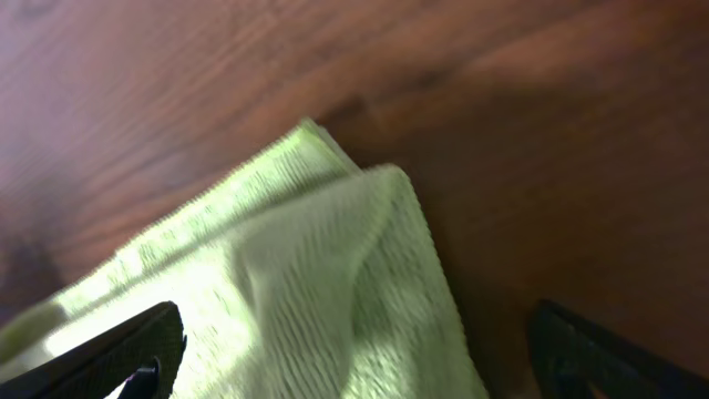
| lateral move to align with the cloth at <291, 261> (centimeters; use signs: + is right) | -1.6 |
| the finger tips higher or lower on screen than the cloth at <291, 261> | lower |
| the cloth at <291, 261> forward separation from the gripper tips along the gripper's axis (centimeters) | 1.1 |
